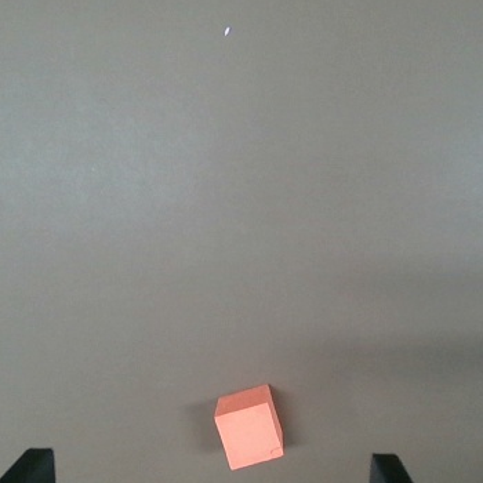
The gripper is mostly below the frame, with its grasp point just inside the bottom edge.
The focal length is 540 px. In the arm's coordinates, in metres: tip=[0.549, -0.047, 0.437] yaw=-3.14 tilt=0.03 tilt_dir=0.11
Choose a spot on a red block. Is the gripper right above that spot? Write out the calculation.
Red block: pixel (247, 421)
Going straight down, the gripper lands at: (250, 298)
Error right in the image ≈ -0.004 m
Error up in the image ≈ -0.123 m
Image right, in the arm's axes = (cos(yaw), sin(yaw)) = (cos(-3.14), sin(-3.14)) = (-1.000, -0.002)
Image up, in the arm's axes = (-sin(yaw), cos(yaw)) = (0.002, -1.000)
Move = error right × image right + error up × image up = -0.004 × (-1.000, -0.002) + (-0.123) × (0.002, -1.000) = (0.004, 0.123) m
Goal = tip + move = (0.549, -0.047) + (0.004, 0.123) = (0.553, 0.076) m
Distance to move = √(0.004² + 0.123²) = 0.123 m
Lined up (within 0.02 m)? 0.123 ≥ 0.02, so no
